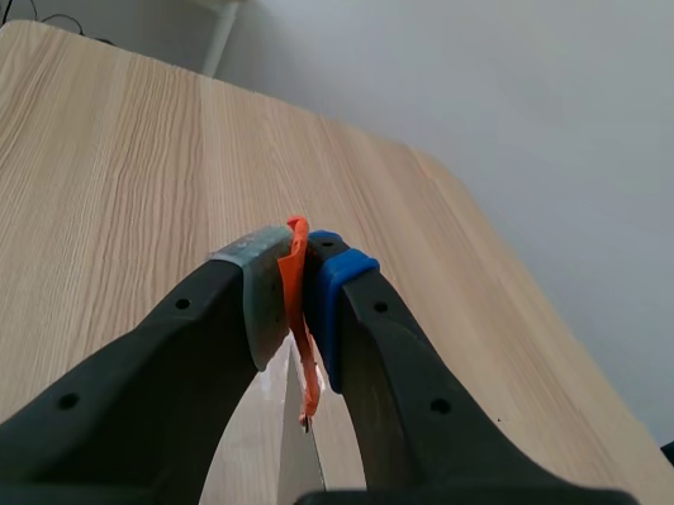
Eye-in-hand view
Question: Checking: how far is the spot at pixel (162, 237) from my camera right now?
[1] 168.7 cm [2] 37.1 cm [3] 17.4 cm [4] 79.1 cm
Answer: [2] 37.1 cm

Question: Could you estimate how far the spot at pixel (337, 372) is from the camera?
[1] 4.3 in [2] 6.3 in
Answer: [1] 4.3 in

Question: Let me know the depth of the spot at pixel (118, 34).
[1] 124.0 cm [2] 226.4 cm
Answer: [1] 124.0 cm

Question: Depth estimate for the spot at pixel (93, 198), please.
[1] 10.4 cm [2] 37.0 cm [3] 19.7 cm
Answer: [2] 37.0 cm

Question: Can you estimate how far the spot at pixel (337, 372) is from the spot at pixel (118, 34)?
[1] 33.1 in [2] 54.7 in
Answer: [2] 54.7 in

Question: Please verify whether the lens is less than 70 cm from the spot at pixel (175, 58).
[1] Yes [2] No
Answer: [2] No

